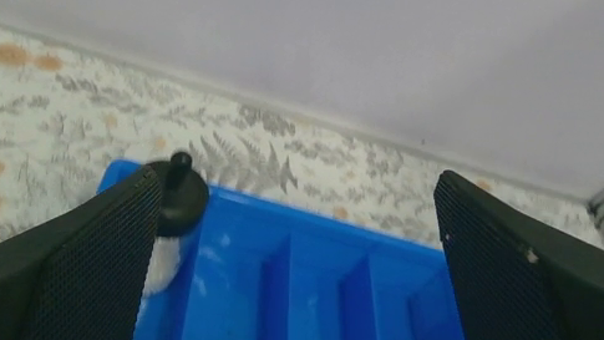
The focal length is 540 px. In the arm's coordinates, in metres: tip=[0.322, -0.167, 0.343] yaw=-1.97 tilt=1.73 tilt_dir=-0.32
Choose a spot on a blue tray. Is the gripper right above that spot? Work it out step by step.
Blue tray: pixel (321, 330)
Where the gripper would land: below the image
Gap right in the image: about 0.168 m
Gap up in the image: about 0.155 m
Image right, in the arm's axes = (cos(yaw), sin(yaw)) = (cos(-1.97), sin(-1.97)) = (-0.389, -0.921)
Image up, in the arm's axes = (-sin(yaw), cos(yaw)) = (0.921, -0.389)
Move = gap right * image right + gap up * image up = 0.168 * (-0.389, -0.921) + 0.155 * (0.921, -0.389) = (0.077, -0.215) m
Target = tip + move = (0.322, -0.167) + (0.077, -0.215) = (0.399, -0.382) m
Length of the move = sqrt(0.077^2 + (-0.215)^2) = 0.228 m
Lined up (within 0.02 m)? 0.228 >= 0.02, so no
